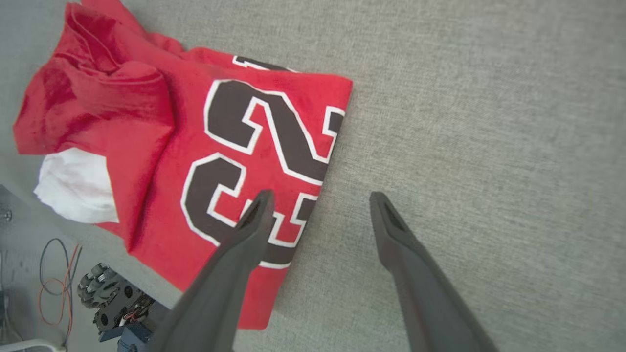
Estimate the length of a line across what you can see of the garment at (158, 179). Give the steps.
True size ≈ 13.9 cm
Edge pixels: (133, 255), (204, 48)
Apparent size = sqrt((204 - 133)^2 + (255 - 48)^2) = 219 px
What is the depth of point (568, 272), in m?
0.102
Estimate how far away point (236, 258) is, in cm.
7.3
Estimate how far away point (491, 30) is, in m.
0.112
